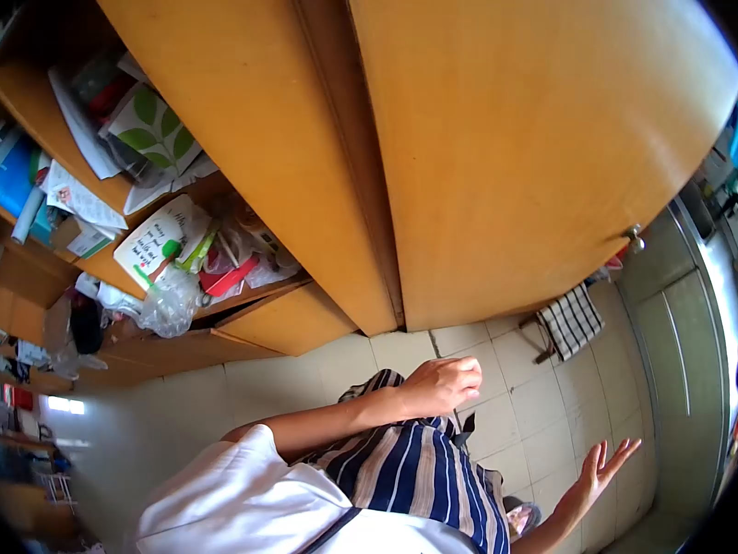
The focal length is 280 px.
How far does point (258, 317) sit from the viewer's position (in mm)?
853

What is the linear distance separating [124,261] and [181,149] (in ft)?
1.76

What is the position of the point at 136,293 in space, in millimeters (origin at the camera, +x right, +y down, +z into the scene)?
(-773, 63, 711)

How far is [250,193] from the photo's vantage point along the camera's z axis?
14.04 inches

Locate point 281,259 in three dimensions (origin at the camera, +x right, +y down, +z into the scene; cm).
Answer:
(-23.5, -4.6, 73.8)

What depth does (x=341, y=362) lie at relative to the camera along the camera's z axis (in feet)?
4.26

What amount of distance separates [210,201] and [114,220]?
478 millimetres

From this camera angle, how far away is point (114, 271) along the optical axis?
2.002ft

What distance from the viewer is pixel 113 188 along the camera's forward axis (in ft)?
1.23

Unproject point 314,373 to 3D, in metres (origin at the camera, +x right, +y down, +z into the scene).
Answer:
(-0.259, 0.472, 1.309)

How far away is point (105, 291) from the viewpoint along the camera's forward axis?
60.3 cm

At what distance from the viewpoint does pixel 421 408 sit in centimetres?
33.6

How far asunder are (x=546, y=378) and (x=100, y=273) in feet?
6.32

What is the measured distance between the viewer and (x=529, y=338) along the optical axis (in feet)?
4.29

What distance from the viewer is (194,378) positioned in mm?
1449
